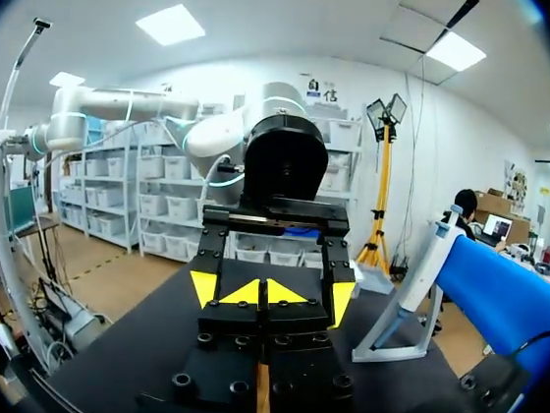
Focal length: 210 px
* **pixel column 258, row 66 camera depth:** 2.18 meters.
* **pixel column 187, row 34 camera depth:** 1.55 meters.
* **closer: pixel column 202, row 145 or pixel column 123, row 61:** Pixel column 202, row 145.
